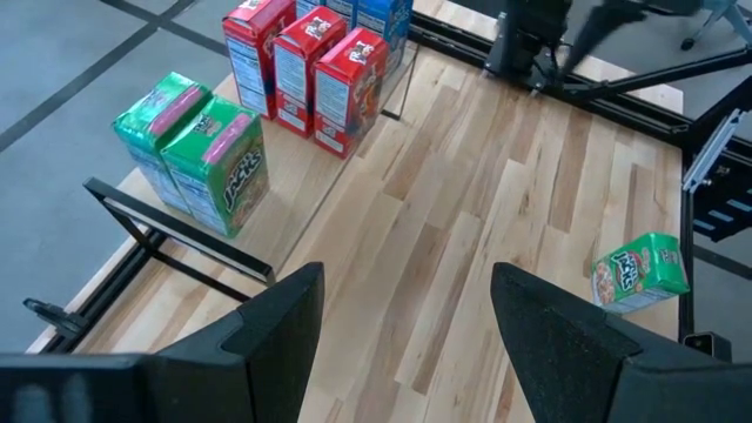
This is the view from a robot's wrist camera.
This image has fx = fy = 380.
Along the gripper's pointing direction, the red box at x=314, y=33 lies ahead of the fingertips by 30.4 cm.
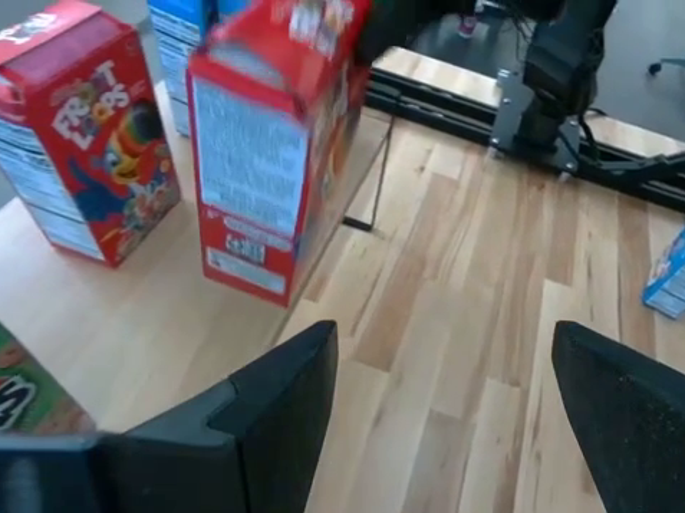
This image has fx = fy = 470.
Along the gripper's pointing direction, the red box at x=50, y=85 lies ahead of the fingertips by 11.6 cm.
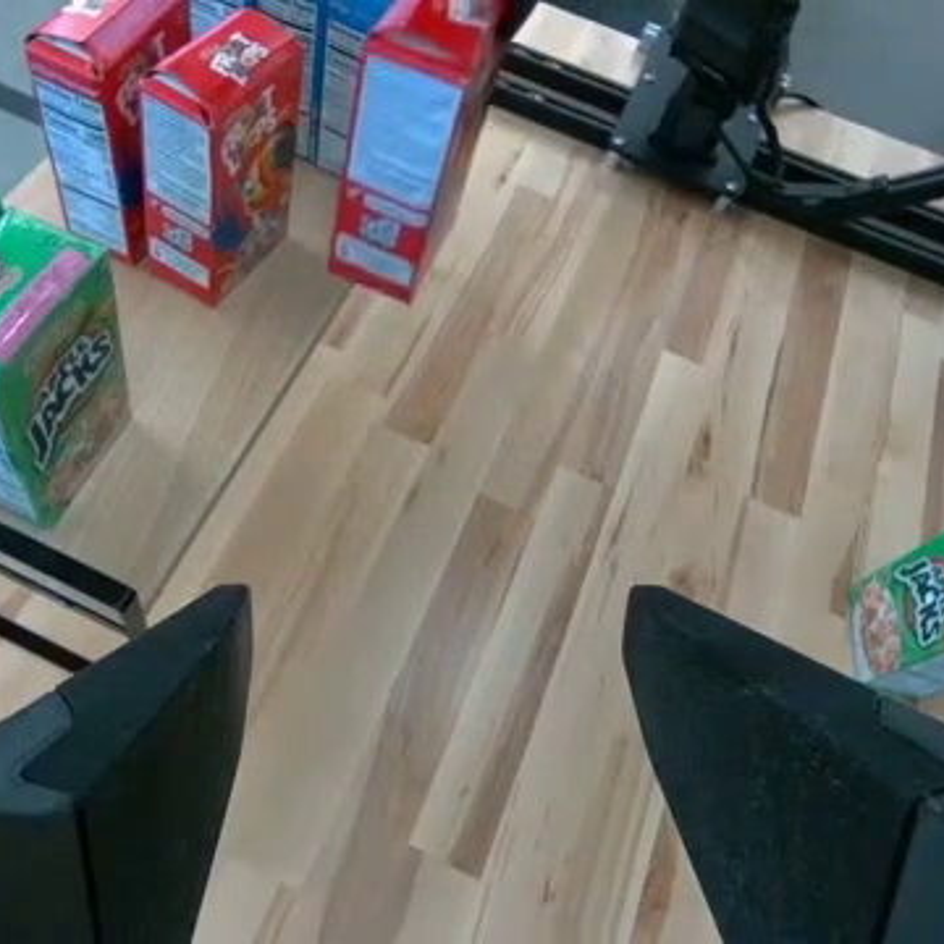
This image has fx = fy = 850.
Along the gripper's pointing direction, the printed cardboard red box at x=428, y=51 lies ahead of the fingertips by 23.1 cm.
